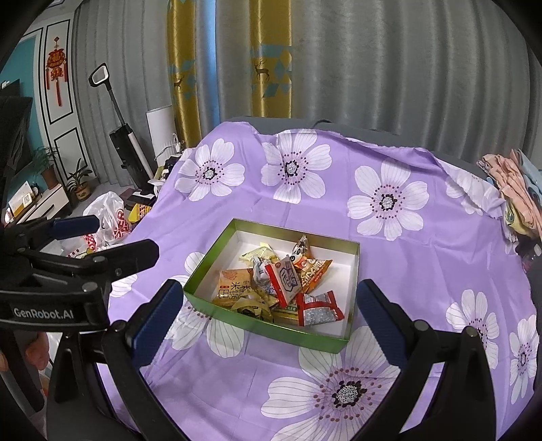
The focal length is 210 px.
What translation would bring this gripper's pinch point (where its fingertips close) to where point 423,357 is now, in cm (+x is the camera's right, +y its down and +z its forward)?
(5.2, 1.1, -8.3)

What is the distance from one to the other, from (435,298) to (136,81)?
6.040 feet

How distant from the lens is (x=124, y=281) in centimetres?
37.9

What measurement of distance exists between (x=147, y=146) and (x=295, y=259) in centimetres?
147.6

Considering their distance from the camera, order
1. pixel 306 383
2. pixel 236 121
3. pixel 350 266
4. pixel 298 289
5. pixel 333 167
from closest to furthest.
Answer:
pixel 306 383, pixel 298 289, pixel 350 266, pixel 333 167, pixel 236 121

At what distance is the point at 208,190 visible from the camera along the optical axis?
2.150 feet

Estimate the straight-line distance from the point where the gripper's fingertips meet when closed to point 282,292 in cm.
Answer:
19.3

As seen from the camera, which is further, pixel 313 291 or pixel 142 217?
pixel 142 217

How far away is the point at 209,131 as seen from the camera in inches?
41.75

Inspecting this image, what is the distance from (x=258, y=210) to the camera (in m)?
0.579

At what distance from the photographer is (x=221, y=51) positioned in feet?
2.489

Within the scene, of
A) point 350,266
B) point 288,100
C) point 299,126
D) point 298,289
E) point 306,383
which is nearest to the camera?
point 306,383

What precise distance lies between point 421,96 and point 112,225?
4.869 feet

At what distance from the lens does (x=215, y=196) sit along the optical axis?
0.634 meters

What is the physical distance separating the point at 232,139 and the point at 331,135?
32.4 centimetres

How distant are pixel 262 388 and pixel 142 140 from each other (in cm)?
165.1

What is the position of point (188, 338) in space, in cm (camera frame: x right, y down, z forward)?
(-14.6, 20.4, 30.0)

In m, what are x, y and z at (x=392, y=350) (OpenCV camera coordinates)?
(0.051, 0.055, 0.065)

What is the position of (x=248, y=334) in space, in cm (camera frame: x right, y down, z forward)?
(-4.1, 19.1, 31.5)

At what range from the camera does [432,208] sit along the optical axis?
17.57 inches

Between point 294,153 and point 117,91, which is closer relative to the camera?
point 294,153

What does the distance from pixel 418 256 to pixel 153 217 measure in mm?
733

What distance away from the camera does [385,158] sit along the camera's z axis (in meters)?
0.500

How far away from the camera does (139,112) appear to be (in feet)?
3.669

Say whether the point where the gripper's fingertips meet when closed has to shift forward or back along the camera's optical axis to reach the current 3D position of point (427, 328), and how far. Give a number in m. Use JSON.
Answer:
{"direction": "back", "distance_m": 0.070}

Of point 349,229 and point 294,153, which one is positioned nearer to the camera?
point 349,229

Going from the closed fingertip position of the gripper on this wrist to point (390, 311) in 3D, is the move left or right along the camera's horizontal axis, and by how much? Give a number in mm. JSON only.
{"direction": "right", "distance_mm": 52}
